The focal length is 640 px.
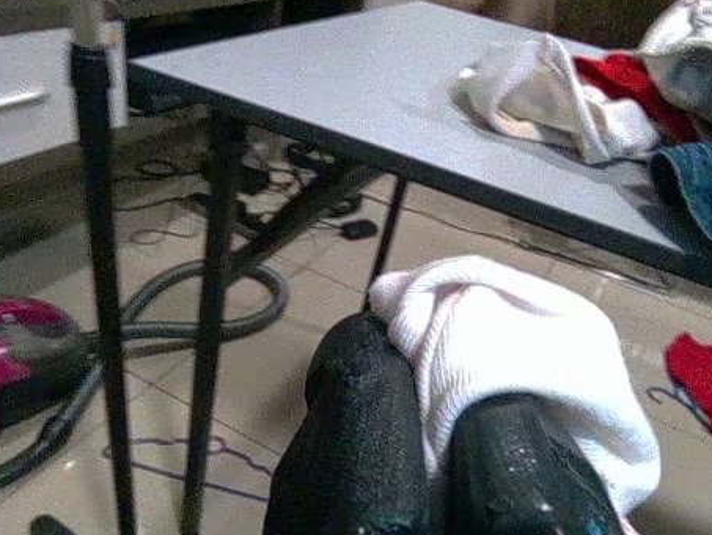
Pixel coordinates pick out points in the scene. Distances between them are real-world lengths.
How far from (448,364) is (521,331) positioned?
1.1cm

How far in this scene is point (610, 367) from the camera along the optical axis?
0.082 metres

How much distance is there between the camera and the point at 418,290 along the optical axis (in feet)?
0.269

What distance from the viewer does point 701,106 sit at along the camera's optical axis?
51.6cm

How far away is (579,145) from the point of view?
53.2cm

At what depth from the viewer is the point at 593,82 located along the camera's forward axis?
1.868 feet

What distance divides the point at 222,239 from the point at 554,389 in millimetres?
628

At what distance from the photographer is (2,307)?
101.9 cm

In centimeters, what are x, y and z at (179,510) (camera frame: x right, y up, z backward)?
(-27.3, -37.6, -96.9)

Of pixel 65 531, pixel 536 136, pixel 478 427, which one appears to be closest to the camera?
pixel 478 427

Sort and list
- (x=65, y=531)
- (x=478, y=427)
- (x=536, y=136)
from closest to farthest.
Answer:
(x=478, y=427) < (x=536, y=136) < (x=65, y=531)

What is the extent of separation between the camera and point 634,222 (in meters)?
0.449

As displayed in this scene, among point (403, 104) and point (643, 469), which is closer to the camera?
point (643, 469)

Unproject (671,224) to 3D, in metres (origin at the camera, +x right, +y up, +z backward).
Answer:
(0.226, 0.030, -0.456)

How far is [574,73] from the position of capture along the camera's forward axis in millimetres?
532

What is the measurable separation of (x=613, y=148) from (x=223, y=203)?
367 millimetres

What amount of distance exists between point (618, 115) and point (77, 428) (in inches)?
37.26

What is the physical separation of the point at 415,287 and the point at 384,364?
1.3 centimetres

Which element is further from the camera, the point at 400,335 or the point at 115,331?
the point at 115,331

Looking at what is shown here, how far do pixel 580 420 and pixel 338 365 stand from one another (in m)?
0.030

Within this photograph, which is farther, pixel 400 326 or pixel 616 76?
pixel 616 76

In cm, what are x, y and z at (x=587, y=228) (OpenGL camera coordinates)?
(15.7, 2.6, -43.7)

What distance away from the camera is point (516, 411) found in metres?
0.069
